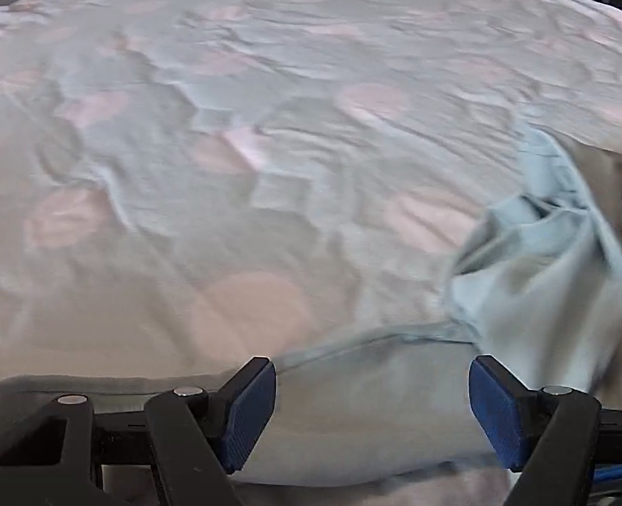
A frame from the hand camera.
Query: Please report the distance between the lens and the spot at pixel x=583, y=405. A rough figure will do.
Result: 9 cm.
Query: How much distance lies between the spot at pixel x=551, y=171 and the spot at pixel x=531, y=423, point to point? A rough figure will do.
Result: 22 cm.
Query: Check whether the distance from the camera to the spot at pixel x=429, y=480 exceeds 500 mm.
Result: No.
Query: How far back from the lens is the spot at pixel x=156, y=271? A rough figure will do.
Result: 33 cm.
